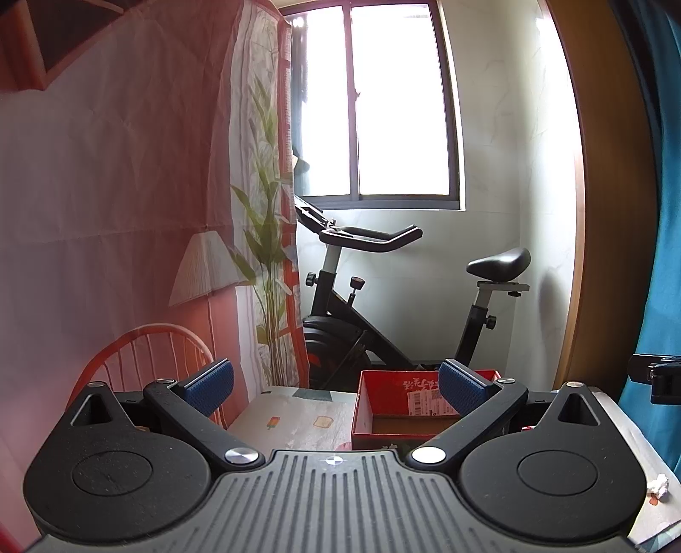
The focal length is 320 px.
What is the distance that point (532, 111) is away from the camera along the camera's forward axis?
0.93m

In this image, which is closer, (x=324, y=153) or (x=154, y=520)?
(x=154, y=520)

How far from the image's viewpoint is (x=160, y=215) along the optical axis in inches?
17.44

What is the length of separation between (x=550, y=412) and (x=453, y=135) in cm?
155.4

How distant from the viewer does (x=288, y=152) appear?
0.95m

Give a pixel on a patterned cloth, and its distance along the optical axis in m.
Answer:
(298, 417), 0.702 m

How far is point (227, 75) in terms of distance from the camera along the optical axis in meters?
0.57

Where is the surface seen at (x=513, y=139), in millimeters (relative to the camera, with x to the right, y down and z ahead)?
(793, -651, 1145)

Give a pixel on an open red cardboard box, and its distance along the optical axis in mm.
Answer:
(407, 409), 663 mm

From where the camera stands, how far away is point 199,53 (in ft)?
1.50

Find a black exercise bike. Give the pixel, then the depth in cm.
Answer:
[367,334], 117.9 cm

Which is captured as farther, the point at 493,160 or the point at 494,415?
the point at 493,160

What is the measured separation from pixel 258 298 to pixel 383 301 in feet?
2.46

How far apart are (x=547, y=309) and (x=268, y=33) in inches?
50.73

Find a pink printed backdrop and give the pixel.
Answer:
[107,213]

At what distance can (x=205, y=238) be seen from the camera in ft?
1.87

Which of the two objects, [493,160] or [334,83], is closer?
[493,160]

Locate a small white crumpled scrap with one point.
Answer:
(658, 485)

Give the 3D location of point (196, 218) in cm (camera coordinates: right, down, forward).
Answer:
(-25.6, -12.3, 53.5)

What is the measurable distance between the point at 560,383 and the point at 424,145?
1.20m

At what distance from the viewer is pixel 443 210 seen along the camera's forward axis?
1.30 metres

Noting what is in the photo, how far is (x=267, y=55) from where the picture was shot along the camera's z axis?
2.424 feet
